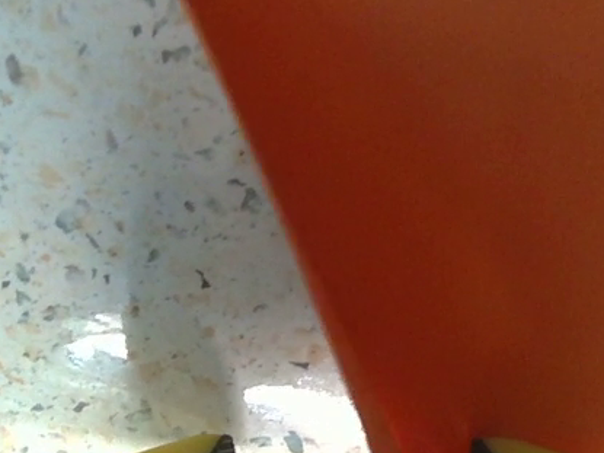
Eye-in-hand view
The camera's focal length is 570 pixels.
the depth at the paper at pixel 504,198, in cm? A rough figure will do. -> 8 cm.
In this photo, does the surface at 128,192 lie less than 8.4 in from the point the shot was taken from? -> Yep.
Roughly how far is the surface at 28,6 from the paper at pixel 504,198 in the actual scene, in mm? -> 72 mm.
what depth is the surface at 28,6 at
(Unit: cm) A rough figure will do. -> 8 cm.
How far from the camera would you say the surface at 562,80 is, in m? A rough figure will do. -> 0.08 m.
